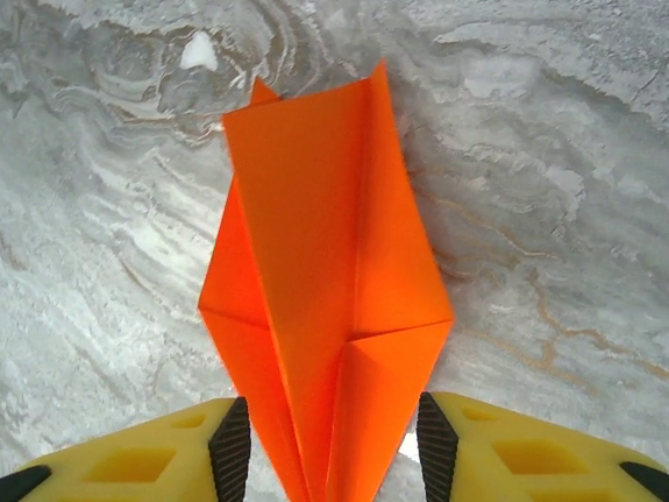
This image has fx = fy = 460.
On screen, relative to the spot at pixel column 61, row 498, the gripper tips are higher.
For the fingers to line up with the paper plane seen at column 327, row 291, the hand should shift 1 mm left.
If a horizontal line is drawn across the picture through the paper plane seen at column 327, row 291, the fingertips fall below it.
